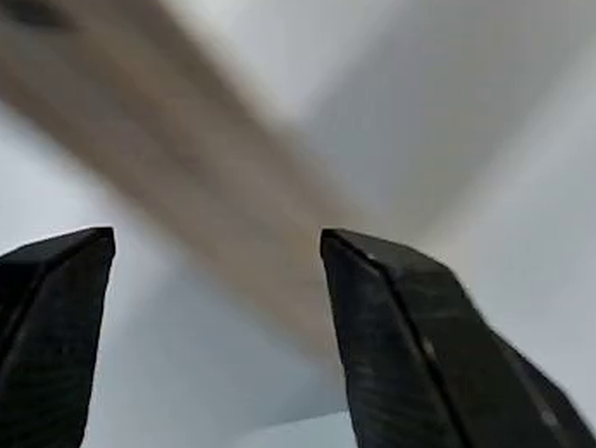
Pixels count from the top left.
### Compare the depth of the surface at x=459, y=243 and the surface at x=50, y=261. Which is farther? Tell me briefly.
Farther: the surface at x=459, y=243

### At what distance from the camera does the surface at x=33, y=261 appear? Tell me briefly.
Roughly 6.7 cm from the viewpoint.

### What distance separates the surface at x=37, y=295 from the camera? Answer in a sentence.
I'd estimate 6.2 cm.

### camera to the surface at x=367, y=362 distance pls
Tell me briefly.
Estimated at 7.8 cm.

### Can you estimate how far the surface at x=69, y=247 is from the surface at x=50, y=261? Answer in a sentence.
I get 0.7 cm.

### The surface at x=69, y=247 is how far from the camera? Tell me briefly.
Maybe 7.5 cm.

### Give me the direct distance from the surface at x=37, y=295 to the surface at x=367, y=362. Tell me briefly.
Straight line: 4.7 cm.

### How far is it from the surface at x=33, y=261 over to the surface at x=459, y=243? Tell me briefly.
13.5 cm

